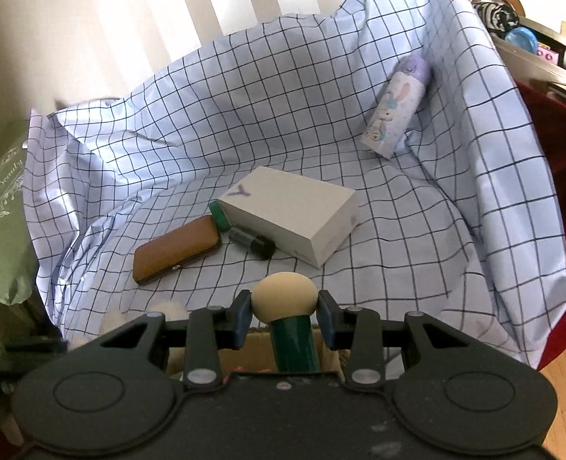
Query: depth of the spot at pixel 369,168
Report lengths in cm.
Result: About 44 centimeters.
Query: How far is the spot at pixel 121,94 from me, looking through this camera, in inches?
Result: I'd estimate 21 inches.
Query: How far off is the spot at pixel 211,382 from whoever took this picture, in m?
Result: Approximately 0.05 meters.
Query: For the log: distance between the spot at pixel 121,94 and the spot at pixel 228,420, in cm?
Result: Best guess: 70 centimeters.
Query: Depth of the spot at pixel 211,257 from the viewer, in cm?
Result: It's about 39 centimeters away.
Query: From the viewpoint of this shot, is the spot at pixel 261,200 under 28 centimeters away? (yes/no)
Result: No
